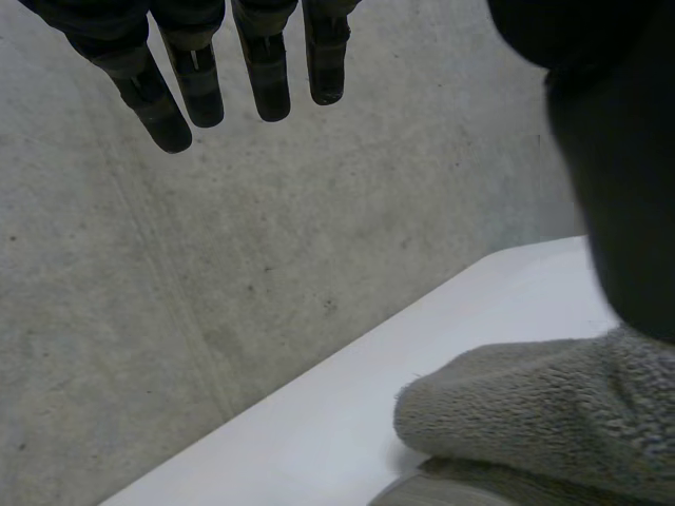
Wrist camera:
Input: I'd like the distance from the camera to the spot at pixel (272, 481). I need it in centimetres. Digits only.
Output: 38.6
Input: The spot at pixel (373, 386) is less than 60 centimetres from camera, true? Write 1 for yes and 0 for no.
Output: 1
Input: Looking at this photo, what's the depth of the spot at pixel (357, 373) (centimetres)? Digits only.
Output: 55.0
Input: In the actual world, the spot at pixel (357, 373) is how far from the spot at pixel (477, 275) (centimetres)? Digits only.
Output: 34.9
Input: which one closer to camera, the spot at pixel (408, 450) or the spot at pixel (115, 284)?
Output: spot at pixel (408, 450)
Input: What is the Euclidean distance between the spot at pixel (373, 386) and the spot at pixel (115, 284) (centimetres)? Digits only.
Output: 34.3
Input: the depth at the spot at pixel (294, 178) (centimetres)? Digits only.
Output: 67.7
Input: what is distance of the spot at pixel (477, 275) to the camera
I need it in centimetres. Digits only.
Output: 77.7
